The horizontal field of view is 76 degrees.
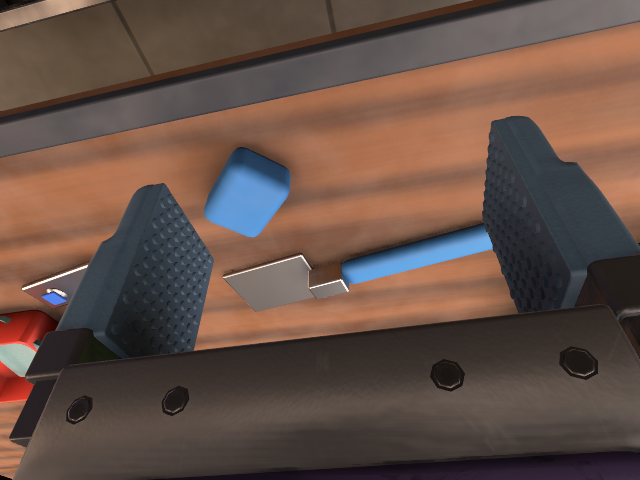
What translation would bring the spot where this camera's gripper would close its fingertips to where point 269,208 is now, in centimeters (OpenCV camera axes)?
(-3.3, -0.6, 11.0)

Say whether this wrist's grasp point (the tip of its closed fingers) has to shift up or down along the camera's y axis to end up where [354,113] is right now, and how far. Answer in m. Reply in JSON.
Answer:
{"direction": "up", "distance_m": 0.056}

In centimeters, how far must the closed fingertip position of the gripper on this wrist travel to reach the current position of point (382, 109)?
11.2

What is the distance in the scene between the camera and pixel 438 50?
19.4cm

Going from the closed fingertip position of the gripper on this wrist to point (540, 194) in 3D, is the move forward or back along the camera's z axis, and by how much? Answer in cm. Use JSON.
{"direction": "back", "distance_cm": 4.2}

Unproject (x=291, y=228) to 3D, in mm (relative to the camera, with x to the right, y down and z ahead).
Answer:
(-20, -8, 290)

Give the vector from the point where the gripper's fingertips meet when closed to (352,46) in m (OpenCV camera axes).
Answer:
(0.012, -0.078, 0.062)

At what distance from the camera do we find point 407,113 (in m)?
0.224

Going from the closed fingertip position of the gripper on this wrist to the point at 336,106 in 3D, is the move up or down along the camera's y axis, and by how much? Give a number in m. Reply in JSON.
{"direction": "up", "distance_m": 0.059}

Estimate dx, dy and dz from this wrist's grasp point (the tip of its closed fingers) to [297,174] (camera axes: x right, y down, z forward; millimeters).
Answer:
(-17, -28, 124)

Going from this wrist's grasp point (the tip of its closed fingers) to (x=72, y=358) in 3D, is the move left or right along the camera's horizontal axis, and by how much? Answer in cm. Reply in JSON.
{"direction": "left", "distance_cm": 5.4}

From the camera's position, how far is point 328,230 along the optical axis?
291mm

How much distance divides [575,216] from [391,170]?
0.175 meters

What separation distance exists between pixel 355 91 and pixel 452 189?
0.307 ft

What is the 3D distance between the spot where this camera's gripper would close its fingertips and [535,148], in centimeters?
5.9

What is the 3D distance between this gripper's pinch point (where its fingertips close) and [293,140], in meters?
0.116

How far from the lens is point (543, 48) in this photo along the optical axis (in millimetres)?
198

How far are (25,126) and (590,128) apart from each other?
312 millimetres

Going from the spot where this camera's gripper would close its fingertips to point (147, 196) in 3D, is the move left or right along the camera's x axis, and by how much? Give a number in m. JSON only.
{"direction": "left", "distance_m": 0.054}

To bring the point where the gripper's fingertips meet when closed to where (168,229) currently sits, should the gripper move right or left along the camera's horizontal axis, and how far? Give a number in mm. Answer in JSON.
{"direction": "left", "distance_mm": 48}
